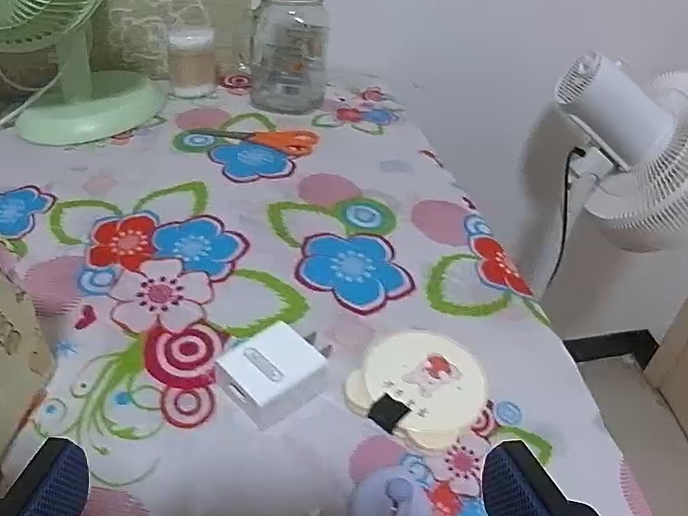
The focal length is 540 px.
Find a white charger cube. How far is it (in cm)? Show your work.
Location: (276, 369)
Edges: (230, 399), (315, 348)
Span in pixels = √((315 - 230)² + (399 - 348)²) = 99 px
Physical span ≈ 5.1 cm
Depth = focal length × physical span / span in pixels = 540 × 5.1 / 99 = 27.8 cm
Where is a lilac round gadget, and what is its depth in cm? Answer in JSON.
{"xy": [388, 512], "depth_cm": 22.9}
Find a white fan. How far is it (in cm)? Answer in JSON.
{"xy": [667, 154], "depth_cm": 55.0}
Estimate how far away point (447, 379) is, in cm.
28.7
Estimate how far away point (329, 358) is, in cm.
30.8
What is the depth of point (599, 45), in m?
0.666
